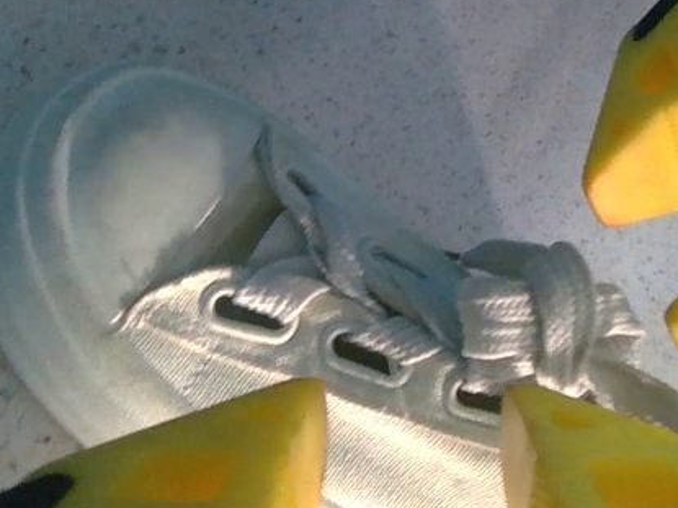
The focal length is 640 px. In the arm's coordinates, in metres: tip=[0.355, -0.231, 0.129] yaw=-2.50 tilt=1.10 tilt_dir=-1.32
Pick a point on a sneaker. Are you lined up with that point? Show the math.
Sneaker: pixel (173, 260)
Where the gripper would land, going straight down: (167, 468)
Error right in the image ~ -0.021 m
Error up in the image ~ 0.042 m
Image right, in the arm's axes = (cos(yaw), sin(yaw)) = (cos(-2.50), sin(-2.50)) = (-0.801, -0.598)
Image up, in the arm's axes = (-sin(yaw), cos(yaw)) = (0.598, -0.801)
Move = error right * image right + error up * image up = -0.021 * (-0.801, -0.598) + 0.042 * (0.598, -0.801) = (0.042, -0.021) m
New position = tip + move = (0.355, -0.231) + (0.042, -0.021) = (0.397, -0.252) m
Length of the move = sqrt(0.042**2 + (-0.021)**2) = 0.047 m
Lined up (within 0.02 m)? 0.047 >= 0.02, so no
